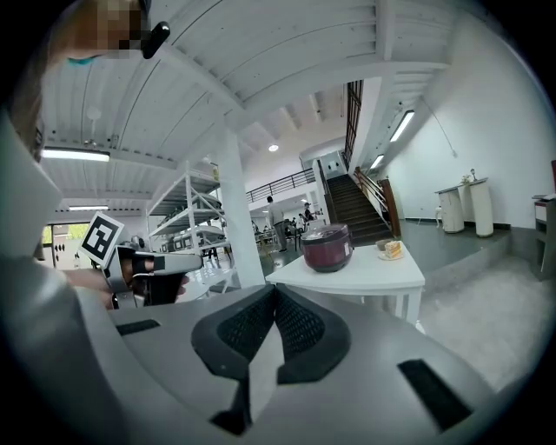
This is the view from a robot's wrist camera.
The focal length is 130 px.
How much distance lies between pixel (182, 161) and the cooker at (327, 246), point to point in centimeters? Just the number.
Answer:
304
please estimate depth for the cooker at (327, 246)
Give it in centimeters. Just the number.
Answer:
61
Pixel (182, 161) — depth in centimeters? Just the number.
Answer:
221
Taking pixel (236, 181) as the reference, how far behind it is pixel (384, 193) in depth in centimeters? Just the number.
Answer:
74
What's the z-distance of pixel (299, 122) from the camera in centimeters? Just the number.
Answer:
653
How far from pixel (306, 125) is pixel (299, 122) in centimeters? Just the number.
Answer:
64
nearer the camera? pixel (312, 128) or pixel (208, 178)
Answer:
pixel (208, 178)
